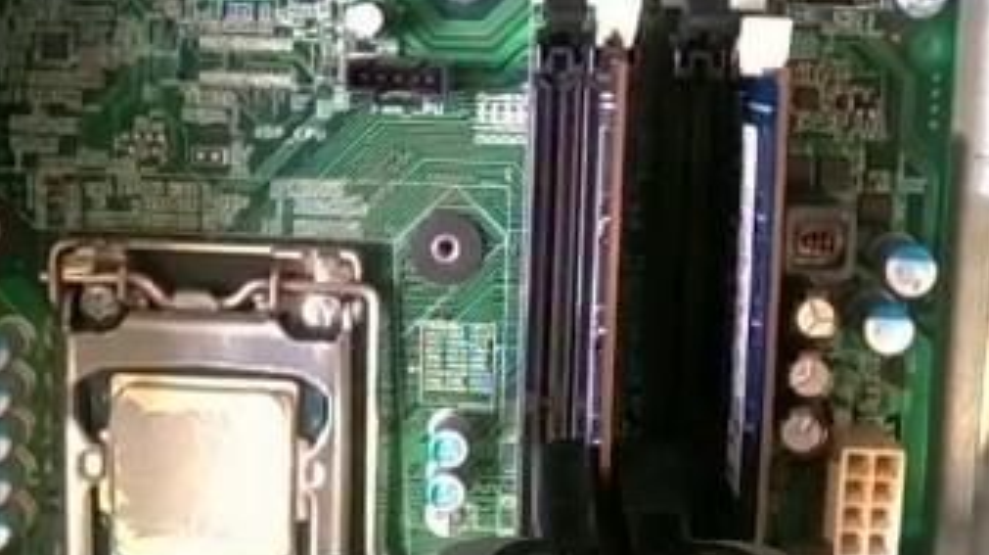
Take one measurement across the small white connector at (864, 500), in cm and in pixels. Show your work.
Real size ≈ 1.2 cm
Edges: (827, 499), (903, 503)
Apparent size = sqrt((903 - 827)^2 + (503 - 499)^2) = 76 px
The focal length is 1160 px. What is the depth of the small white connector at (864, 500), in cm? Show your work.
Distance from the camera = focal length * real size / apparent size = 1160 * 1.2 / 76 = 18.3 cm
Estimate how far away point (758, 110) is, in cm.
16.1
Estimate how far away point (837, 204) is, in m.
0.183
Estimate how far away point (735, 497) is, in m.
0.167
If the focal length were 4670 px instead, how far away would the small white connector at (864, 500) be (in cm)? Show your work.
Distance from the camera = focal length * real size / apparent size = 4670 * 1.2 / 76 = 73.7 cm
